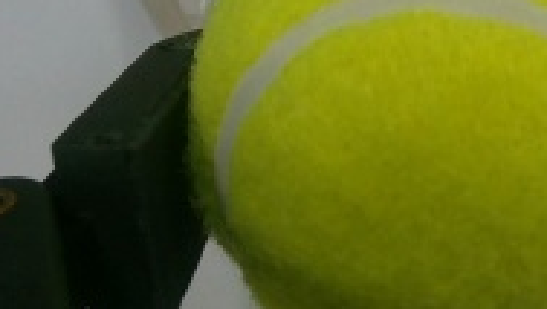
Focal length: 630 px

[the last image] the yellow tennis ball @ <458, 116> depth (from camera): 6.0cm
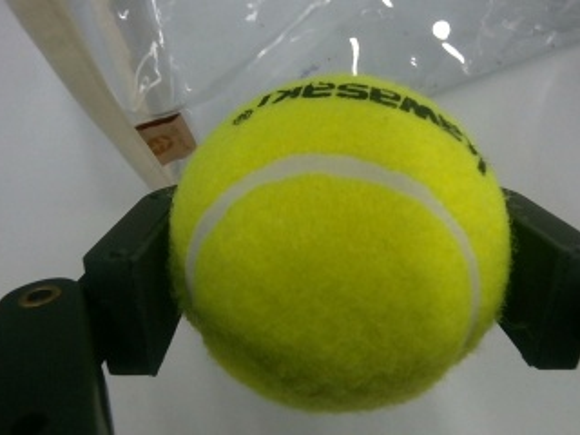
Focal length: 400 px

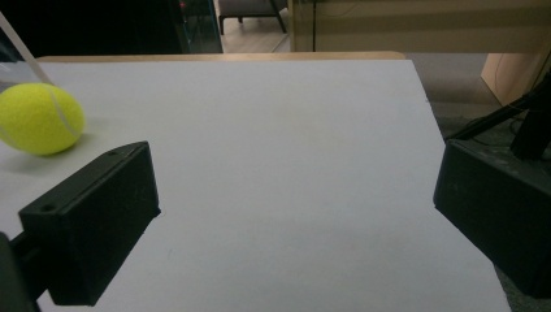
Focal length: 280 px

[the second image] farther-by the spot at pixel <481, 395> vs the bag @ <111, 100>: 4.5cm
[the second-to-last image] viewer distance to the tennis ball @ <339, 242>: 6.3cm
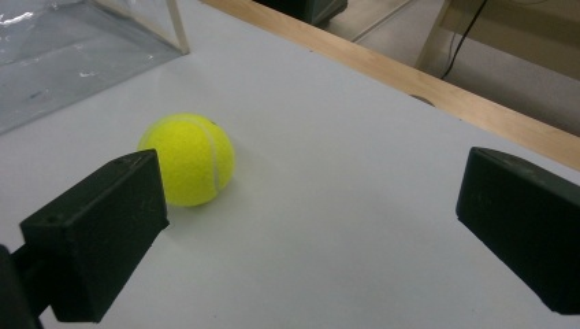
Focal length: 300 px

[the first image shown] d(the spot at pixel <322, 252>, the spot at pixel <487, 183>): 1.9cm
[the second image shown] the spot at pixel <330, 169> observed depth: 6.4cm
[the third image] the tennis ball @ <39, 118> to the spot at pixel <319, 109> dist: 25.3cm
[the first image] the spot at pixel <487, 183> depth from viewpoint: 6.0cm
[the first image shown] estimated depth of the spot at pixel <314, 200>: 6.7cm
